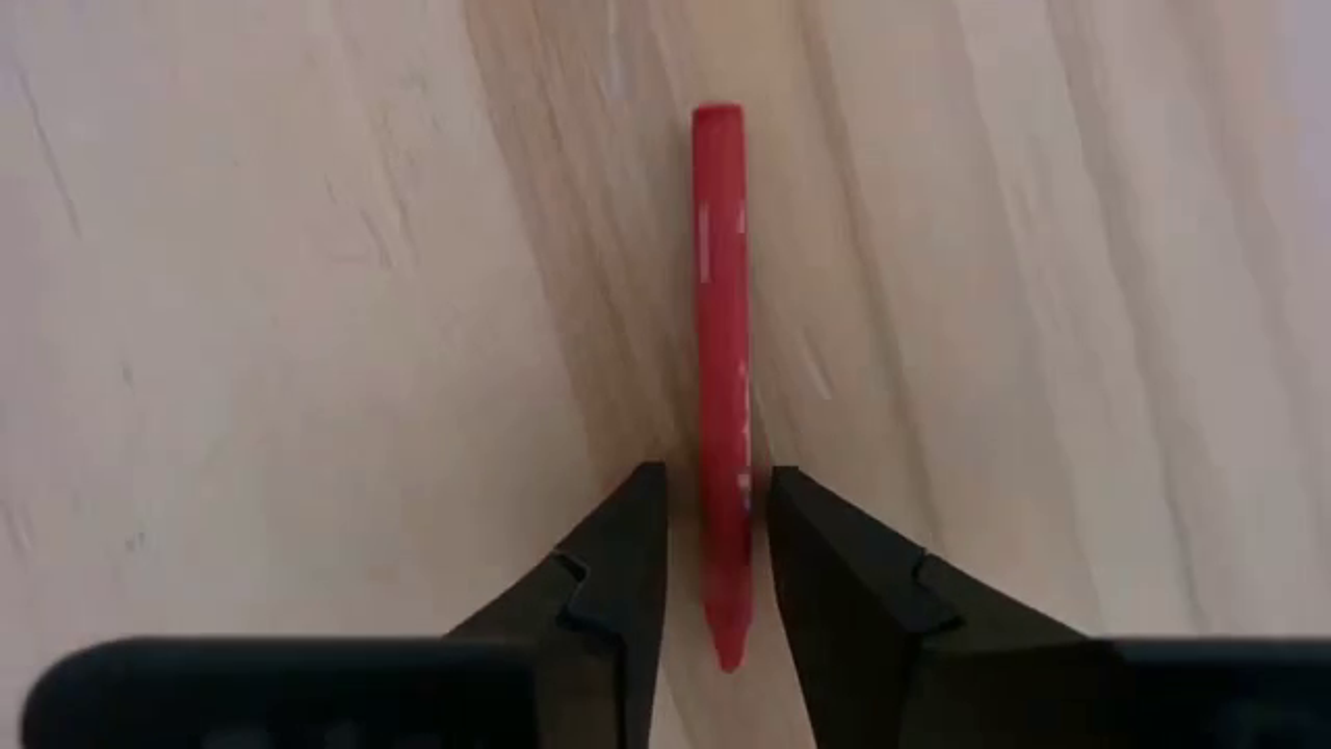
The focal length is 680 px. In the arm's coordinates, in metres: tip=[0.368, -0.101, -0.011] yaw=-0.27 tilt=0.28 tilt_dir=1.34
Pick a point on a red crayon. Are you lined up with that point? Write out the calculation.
Red crayon: at (720, 354)
Spot straight below the gripper: (725, 495)
Error right in the image ≈ -0.001 m
Error up in the image ≈ 0.024 m
Image right, in the arm's axes = (cos(yaw), sin(yaw)) = (cos(-0.27), sin(-0.27)) = (0.964, -0.267)
Image up, in the arm's axes = (-sin(yaw), cos(yaw)) = (0.267, 0.964)
Move = error right × image right + error up × image up = -0.001 × (0.964, -0.267) + 0.024 × (0.267, 0.964) = (0.005, 0.023) m
Target = tip + move = (0.368, -0.101) + (0.005, 0.023) = (0.373, -0.078) m
Distance to move = √(0.005² + 0.023²) = 0.024 m
Lined up (within 0.02 m)? 0.024 ≥ 0.02, so no
